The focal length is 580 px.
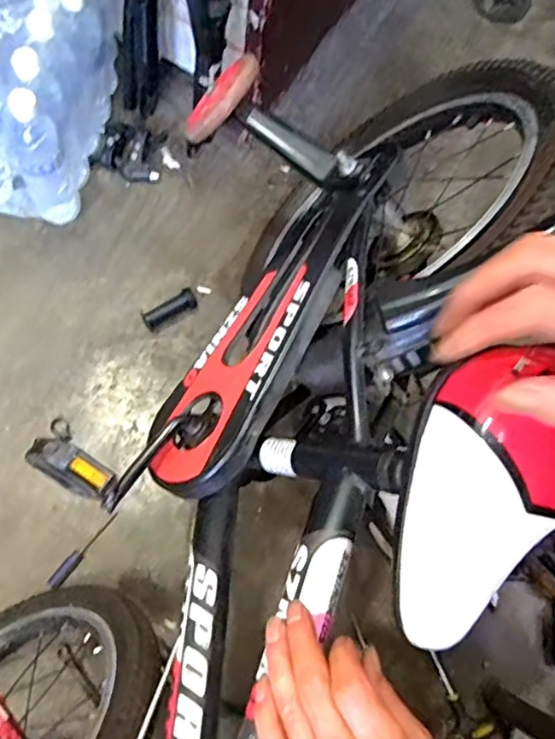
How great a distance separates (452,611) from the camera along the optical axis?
33.6 cm

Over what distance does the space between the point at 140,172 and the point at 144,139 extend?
4.8 cm

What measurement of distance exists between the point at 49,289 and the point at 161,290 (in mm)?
171

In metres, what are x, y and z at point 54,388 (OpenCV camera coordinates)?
(-0.332, 0.031, 0.826)

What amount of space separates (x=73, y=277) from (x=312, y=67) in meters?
0.545

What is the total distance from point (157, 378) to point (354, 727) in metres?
0.612

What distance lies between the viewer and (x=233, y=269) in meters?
0.913

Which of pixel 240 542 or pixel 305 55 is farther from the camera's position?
pixel 305 55

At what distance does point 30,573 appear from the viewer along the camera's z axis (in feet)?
2.415

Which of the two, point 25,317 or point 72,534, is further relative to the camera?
point 25,317

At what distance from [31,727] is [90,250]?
67.3 cm

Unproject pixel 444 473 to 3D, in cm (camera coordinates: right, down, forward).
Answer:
(10.0, 6.6, 36.2)

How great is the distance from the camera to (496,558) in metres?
0.350

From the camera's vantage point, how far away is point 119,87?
0.978m

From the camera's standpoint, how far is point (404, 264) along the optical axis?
64.1 centimetres

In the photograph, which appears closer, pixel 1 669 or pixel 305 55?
pixel 1 669

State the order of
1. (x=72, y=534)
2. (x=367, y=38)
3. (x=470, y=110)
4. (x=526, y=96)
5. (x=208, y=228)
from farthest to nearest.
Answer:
(x=367, y=38), (x=208, y=228), (x=72, y=534), (x=470, y=110), (x=526, y=96)

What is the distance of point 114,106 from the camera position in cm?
99.8

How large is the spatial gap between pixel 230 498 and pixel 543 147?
0.402 meters

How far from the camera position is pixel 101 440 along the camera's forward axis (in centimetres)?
80.3

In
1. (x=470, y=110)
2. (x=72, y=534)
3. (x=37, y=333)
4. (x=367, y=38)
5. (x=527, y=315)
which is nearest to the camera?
(x=527, y=315)

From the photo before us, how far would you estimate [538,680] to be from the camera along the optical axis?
0.765 metres

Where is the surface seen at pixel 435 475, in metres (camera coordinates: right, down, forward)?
(0.095, 0.067, 0.363)
